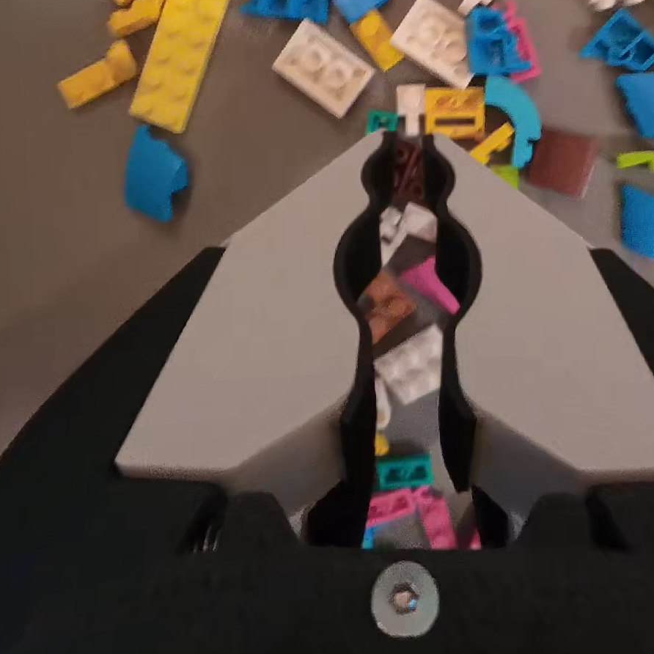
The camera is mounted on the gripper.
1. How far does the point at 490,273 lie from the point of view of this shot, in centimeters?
approx. 8.9 centimeters
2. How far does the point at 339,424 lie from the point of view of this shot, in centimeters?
approx. 7.5 centimeters
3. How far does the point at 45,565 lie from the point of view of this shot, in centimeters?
approx. 6.8 centimeters
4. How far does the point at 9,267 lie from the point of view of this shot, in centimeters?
approx. 20.0 centimeters
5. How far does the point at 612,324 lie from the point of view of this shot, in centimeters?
approx. 7.9 centimeters
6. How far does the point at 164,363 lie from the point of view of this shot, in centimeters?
approx. 8.4 centimeters
